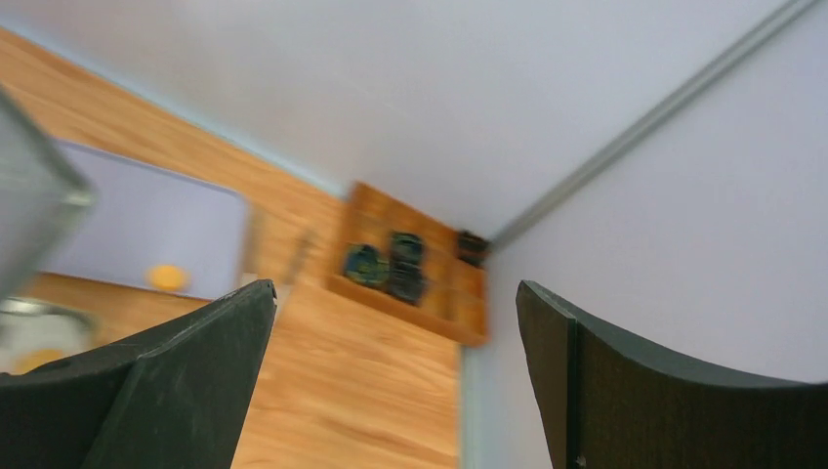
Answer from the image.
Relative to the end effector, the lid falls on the left.
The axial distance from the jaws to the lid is 0.187 metres.
